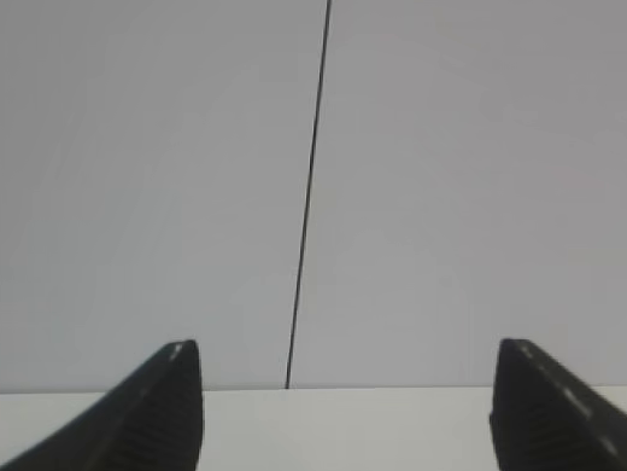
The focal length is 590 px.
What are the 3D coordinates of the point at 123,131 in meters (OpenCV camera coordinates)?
(-0.153, -0.084, 0.485)

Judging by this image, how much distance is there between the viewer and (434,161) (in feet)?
1.734

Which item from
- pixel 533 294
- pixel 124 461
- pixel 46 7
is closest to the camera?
pixel 124 461

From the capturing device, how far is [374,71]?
492mm

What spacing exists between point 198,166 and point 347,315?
0.203 meters

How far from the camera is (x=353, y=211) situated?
1.762ft

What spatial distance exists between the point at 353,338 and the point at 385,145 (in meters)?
0.197

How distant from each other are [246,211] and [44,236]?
16.8 centimetres

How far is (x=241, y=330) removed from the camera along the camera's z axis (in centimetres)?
56.9

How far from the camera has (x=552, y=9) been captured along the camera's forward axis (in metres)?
0.491

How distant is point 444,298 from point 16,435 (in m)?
0.394

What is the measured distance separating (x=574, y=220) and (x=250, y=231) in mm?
313

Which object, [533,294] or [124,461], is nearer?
[124,461]

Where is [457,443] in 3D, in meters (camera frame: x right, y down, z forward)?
(0.134, 0.193, 0.551)

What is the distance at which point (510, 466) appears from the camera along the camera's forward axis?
0.359 feet

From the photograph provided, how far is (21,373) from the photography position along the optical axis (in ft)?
1.820

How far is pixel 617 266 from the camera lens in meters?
0.599

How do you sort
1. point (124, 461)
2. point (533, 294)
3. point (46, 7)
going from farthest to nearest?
point (533, 294), point (46, 7), point (124, 461)

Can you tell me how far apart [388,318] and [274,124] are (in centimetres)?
22.3

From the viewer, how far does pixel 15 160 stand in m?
0.483

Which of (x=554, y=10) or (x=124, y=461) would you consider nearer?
(x=124, y=461)

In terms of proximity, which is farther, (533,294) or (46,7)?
(533,294)

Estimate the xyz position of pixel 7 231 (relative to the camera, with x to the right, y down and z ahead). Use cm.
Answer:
(-25.2, -0.4, 50.4)
